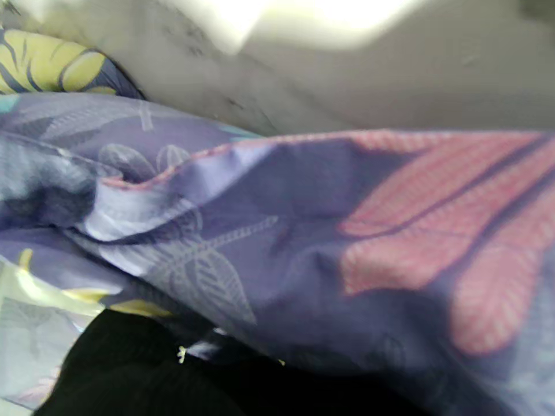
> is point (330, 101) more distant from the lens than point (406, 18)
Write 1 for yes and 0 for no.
1
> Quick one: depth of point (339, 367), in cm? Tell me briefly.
6.1 centimeters, roughly.
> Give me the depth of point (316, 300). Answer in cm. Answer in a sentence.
That's 6.1 centimeters.
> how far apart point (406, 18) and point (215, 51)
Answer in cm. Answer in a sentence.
My estimate is 5.7 centimeters.
